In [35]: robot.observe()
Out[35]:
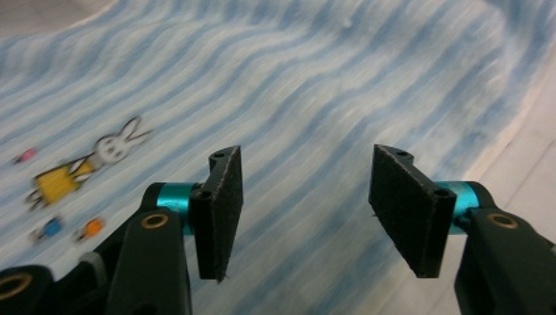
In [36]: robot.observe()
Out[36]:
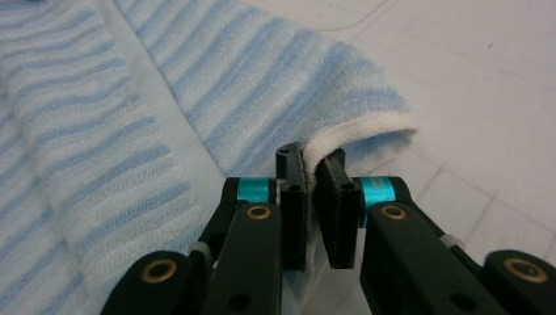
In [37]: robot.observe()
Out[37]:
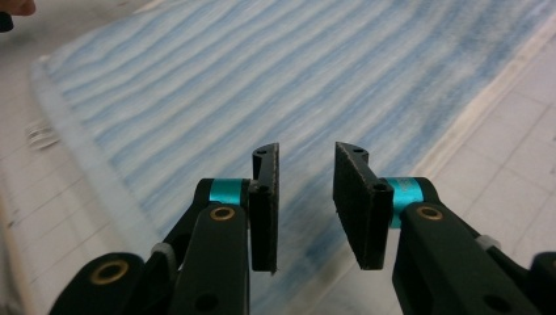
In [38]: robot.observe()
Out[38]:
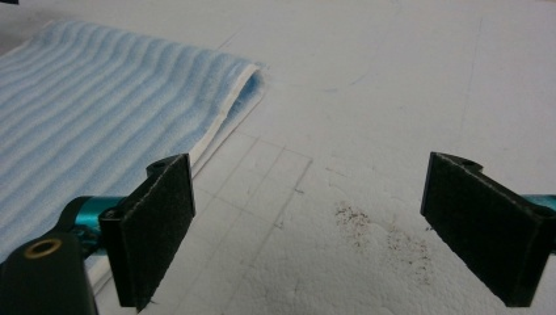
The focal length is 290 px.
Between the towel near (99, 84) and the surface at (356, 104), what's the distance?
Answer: 212 millimeters.
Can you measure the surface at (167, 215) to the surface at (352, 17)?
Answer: 268 millimeters.
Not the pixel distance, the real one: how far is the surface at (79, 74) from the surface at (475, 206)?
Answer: 305 millimeters.
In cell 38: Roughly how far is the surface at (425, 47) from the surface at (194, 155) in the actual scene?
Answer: 204 millimeters.
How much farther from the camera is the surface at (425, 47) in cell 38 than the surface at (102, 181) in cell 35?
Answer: 102 millimeters.
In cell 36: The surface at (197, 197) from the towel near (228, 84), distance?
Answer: 55 millimeters.
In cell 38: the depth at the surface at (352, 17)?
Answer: 276 millimeters.
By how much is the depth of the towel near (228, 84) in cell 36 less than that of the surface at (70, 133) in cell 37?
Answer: 58 millimeters.
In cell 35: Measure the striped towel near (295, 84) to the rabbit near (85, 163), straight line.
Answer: 115 millimeters.
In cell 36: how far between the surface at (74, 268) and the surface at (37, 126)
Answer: 77 millimeters.
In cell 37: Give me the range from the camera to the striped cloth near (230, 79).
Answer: 186 millimeters.
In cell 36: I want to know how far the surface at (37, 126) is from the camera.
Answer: 130 millimeters.
